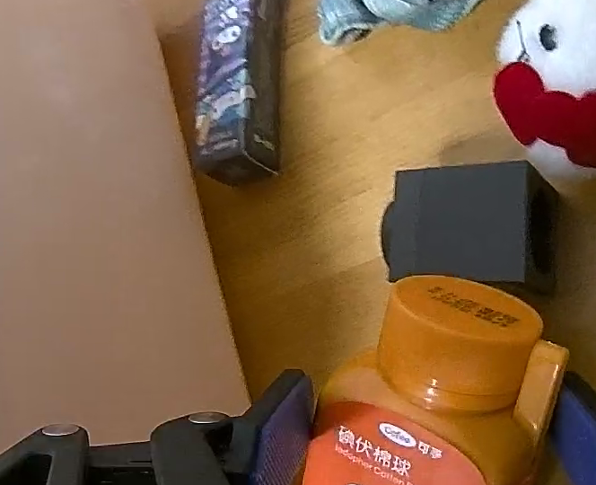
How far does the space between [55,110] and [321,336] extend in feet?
0.354

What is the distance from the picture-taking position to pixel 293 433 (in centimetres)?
12.7

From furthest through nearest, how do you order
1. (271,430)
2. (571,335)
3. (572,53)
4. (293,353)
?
1. (293,353)
2. (571,335)
3. (572,53)
4. (271,430)

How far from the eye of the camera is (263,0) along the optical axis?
243mm

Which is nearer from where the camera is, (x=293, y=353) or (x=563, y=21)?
(x=563, y=21)

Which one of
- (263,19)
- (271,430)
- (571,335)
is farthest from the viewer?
(263,19)

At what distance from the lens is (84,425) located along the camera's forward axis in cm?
14.6

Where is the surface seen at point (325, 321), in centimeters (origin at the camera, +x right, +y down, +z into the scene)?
(0.8, 2.5, 21.4)

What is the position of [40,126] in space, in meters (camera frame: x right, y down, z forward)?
(-0.074, -0.032, 0.179)

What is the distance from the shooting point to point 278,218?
0.233 m

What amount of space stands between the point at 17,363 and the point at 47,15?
125 mm

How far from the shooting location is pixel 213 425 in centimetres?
11.0

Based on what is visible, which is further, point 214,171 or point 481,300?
point 214,171

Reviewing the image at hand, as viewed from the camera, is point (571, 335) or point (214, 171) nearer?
point (571, 335)

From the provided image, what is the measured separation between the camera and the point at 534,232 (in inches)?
6.15

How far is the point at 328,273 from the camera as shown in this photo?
0.712 ft

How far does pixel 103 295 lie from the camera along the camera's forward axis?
173mm

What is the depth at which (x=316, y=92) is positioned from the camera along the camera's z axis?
23.5 cm

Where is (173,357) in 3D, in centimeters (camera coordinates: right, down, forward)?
(-3.6, 3.2, 18.8)

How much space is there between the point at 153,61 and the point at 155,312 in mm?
120

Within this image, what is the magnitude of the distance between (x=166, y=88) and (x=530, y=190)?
162mm

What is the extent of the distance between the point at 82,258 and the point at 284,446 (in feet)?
0.267

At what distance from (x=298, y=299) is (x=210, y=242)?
0.047 metres
